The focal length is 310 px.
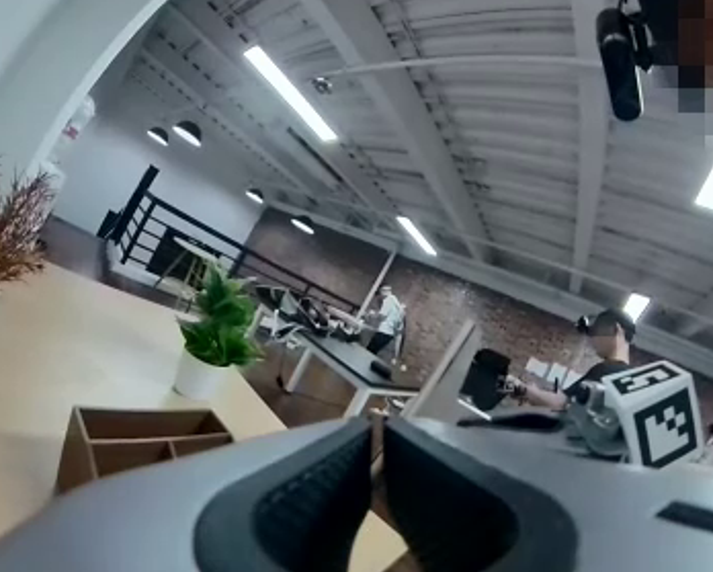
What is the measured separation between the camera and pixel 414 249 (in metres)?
5.433

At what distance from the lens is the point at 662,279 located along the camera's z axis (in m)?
2.730

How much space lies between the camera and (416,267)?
536.7 cm

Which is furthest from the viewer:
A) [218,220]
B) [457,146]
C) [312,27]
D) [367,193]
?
[218,220]

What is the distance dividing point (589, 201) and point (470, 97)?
4.357 feet

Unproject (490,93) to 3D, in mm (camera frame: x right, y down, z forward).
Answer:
(1024, -1498, 2009)

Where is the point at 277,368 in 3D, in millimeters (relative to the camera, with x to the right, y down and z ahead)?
(-861, 894, 3309)

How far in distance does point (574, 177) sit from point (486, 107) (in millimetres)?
1042

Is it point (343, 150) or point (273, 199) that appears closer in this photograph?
point (343, 150)

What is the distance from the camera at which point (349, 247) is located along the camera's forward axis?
550.1 cm

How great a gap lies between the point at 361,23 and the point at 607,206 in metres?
2.688

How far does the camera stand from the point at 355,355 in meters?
2.076

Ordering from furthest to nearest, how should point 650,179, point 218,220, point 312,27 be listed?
1. point 218,220
2. point 312,27
3. point 650,179

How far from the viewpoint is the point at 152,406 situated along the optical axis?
0.514m

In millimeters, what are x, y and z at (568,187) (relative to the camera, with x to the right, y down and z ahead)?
(2015, -930, 2471)

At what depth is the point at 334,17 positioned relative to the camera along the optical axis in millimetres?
1621

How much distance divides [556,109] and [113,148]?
6548 mm

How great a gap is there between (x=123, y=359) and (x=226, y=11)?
3623 millimetres

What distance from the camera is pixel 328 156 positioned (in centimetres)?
429.3

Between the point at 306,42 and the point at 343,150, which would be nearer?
the point at 306,42

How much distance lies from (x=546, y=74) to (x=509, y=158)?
3.633ft

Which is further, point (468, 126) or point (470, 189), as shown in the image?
point (470, 189)

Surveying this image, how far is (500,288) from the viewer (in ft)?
15.453
